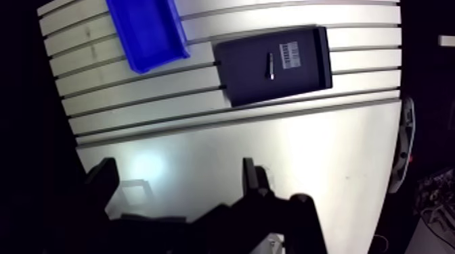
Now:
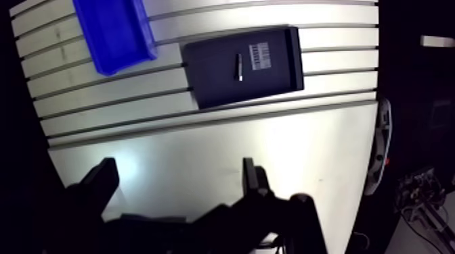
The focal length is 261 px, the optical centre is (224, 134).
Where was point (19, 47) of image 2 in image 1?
[47, 46]
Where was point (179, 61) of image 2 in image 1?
[211, 59]
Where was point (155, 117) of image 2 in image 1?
[186, 115]
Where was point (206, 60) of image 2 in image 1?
[237, 59]
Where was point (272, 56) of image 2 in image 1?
[302, 55]
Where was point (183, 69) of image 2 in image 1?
[215, 67]
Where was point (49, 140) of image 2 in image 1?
[77, 139]
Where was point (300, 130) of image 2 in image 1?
[328, 128]
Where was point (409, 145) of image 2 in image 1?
[429, 146]
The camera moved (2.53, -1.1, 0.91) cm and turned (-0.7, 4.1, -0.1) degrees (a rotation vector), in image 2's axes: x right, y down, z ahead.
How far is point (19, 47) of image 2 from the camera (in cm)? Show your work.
Same point in image 1: (47, 46)
Lens distortion: too large to triangulate
Depth ≈ 41.8 cm
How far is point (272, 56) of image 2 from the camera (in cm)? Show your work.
Same point in image 1: (302, 55)
Lens distortion: too large to triangulate
Depth ≈ 47.6 cm
